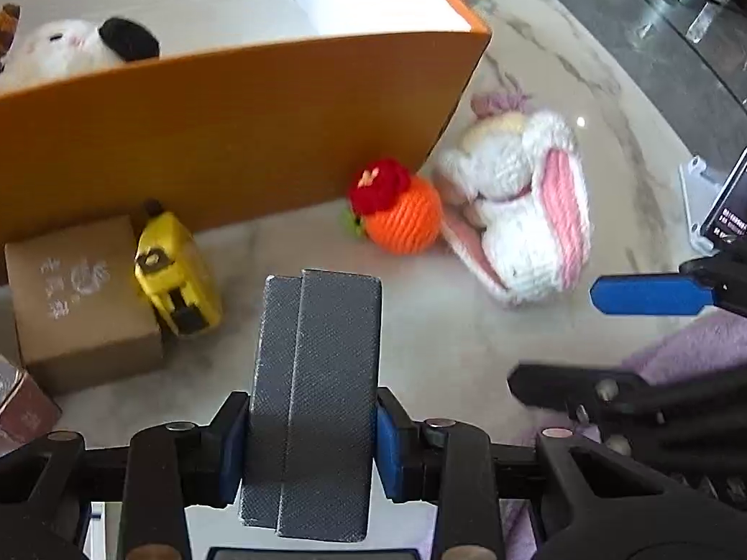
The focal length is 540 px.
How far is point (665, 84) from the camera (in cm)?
138.8
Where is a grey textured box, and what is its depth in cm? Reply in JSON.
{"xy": [312, 391], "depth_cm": 13.2}
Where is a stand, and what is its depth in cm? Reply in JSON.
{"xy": [697, 201], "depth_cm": 38.5}
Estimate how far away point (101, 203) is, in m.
0.221
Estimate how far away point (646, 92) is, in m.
1.313
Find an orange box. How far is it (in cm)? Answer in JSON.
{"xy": [168, 139], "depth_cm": 20.7}
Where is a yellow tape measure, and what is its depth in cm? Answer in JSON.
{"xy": [175, 269], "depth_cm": 20.2}
